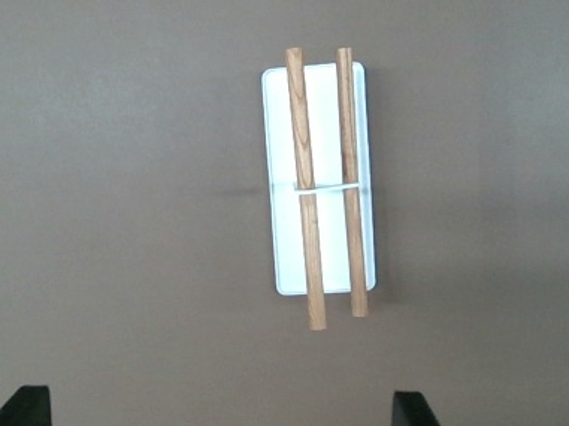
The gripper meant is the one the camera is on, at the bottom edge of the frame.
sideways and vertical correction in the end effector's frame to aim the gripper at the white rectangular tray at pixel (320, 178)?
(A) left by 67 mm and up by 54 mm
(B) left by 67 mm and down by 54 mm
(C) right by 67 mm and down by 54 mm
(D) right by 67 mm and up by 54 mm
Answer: (D) right by 67 mm and up by 54 mm
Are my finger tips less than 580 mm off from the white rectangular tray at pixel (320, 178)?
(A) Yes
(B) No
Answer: (A) Yes
